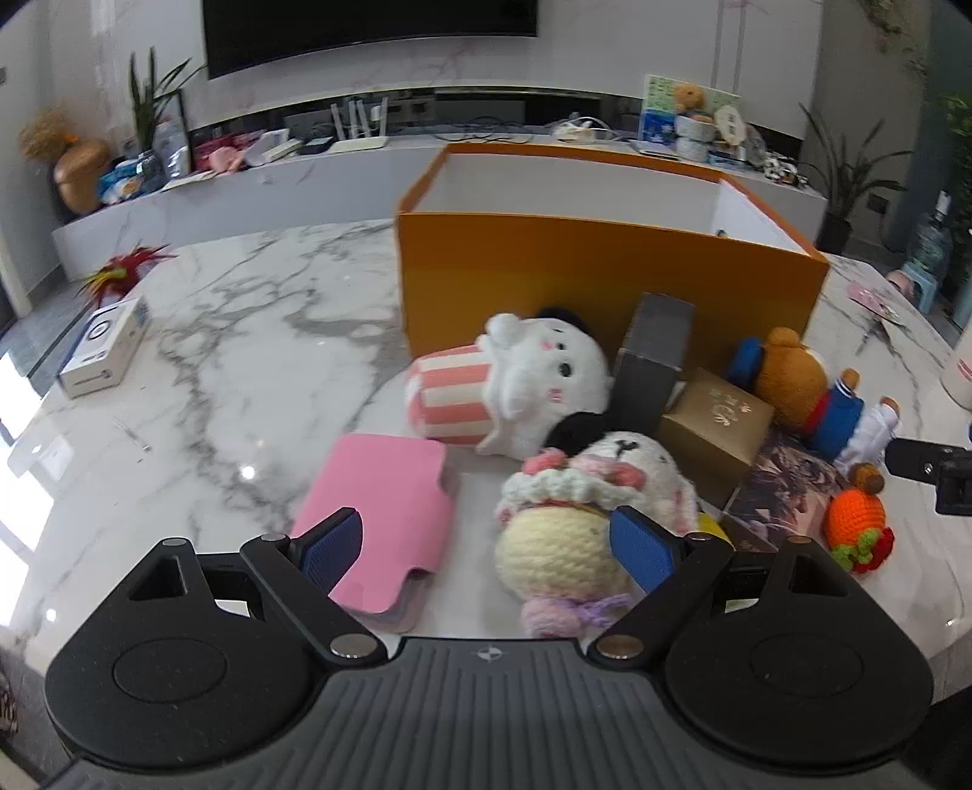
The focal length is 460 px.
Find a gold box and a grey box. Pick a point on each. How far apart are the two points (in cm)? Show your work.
Gold box: pixel (717, 425), depth ~ 22.6 cm
Grey box: pixel (653, 358), depth ~ 21.8 cm
Gap across the image ~ 5.4 cm
Depth gap = 22.6 - 21.8 = 0.8 cm
Total distance = sqrt(gap across the image**2 + depth gap**2) = sqrt(5.4**2 + 0.8**2) = 5.5 cm
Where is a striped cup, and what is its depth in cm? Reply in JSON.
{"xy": [449, 396], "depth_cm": 23.3}
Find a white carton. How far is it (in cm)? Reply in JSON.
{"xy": [107, 347], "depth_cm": 30.5}
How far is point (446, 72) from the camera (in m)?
1.289
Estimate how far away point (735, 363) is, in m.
0.265
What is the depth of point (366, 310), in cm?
38.4
